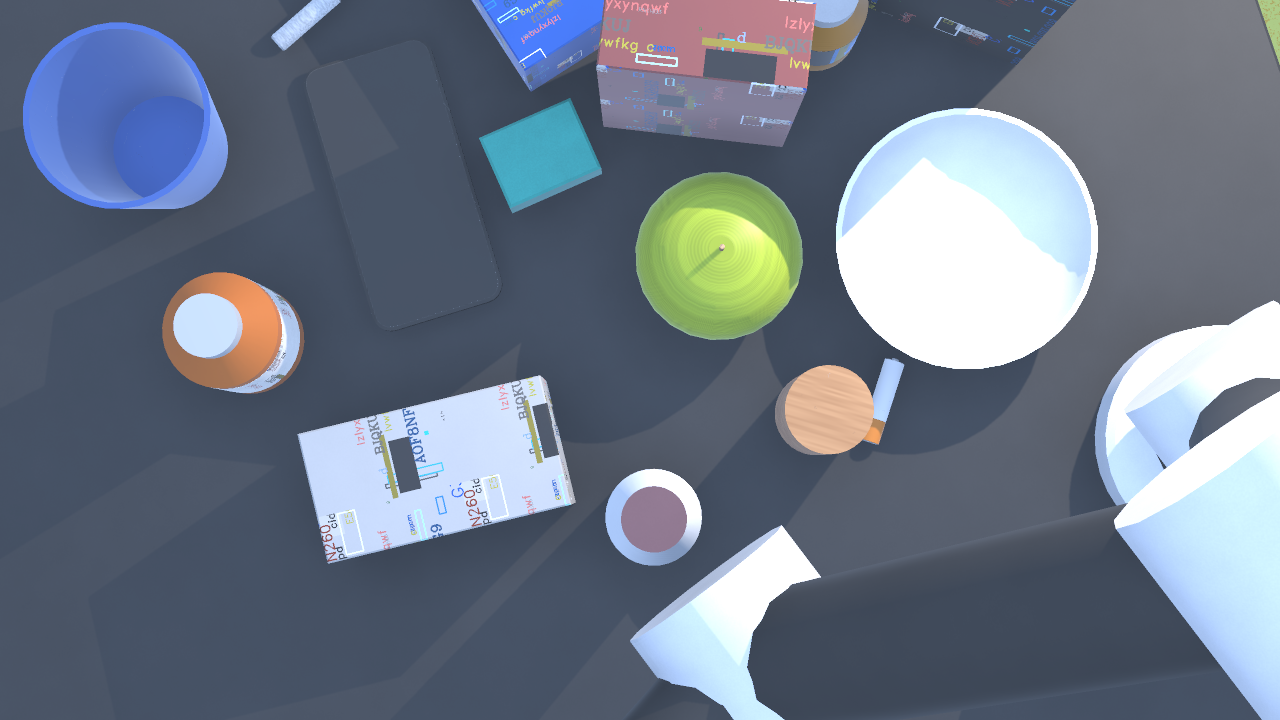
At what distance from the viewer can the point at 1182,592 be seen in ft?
2.486

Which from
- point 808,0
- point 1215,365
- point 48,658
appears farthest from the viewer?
point 48,658

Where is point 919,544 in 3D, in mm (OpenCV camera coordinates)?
(145, 95, 1144)

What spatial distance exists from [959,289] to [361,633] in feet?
1.172

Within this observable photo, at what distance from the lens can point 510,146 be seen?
3.704 feet

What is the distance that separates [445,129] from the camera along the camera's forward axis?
1146mm

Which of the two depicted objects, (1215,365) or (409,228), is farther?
(409,228)

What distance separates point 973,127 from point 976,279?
0.262 feet

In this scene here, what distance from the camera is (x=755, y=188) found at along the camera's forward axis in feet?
3.585

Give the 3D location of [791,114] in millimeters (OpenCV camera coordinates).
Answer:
(72, -117, 1049)

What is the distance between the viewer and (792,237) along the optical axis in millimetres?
1092

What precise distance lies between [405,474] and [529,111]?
0.692ft

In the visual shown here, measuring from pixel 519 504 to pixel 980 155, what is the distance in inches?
11.81

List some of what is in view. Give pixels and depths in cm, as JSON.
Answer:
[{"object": "bowl", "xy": [966, 238], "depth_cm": 114.7}]

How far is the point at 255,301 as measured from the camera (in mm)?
1060

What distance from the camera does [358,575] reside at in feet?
3.751

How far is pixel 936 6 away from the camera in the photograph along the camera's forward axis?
1.100 meters

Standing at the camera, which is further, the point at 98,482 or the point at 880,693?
the point at 98,482
